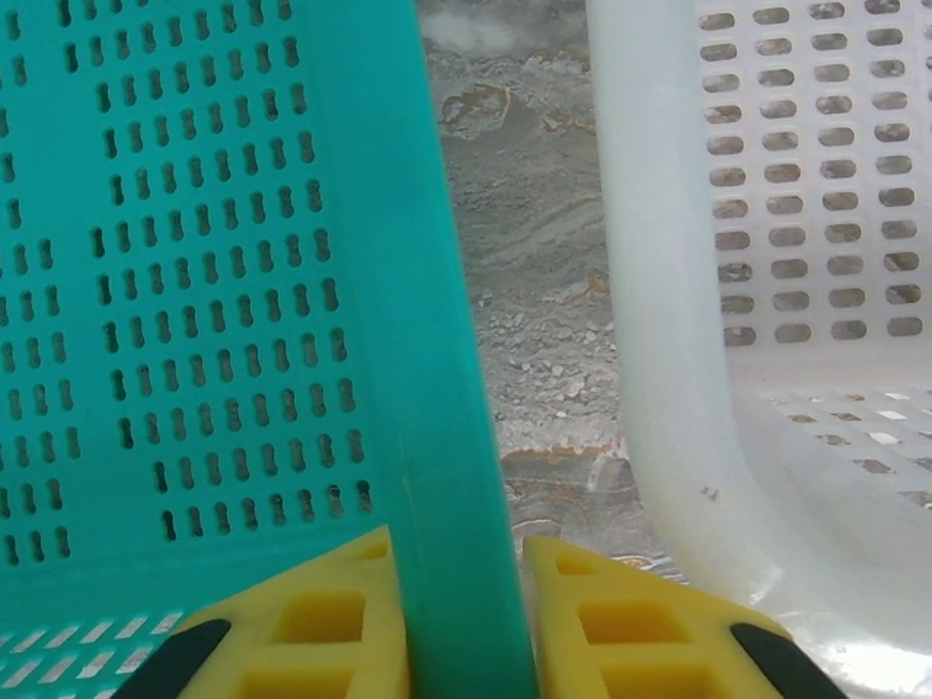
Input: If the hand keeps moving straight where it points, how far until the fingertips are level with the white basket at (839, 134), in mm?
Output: Looks like 109 millimetres.
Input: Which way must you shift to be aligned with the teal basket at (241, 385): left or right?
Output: The teal basket at (241, 385)? left.
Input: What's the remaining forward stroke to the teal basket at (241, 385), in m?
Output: It's 0.071 metres.
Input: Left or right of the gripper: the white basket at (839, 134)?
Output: Should be right.
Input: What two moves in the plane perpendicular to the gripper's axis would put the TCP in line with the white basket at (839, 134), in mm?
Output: Shift 105 millimetres to the right and 57 millimetres up.
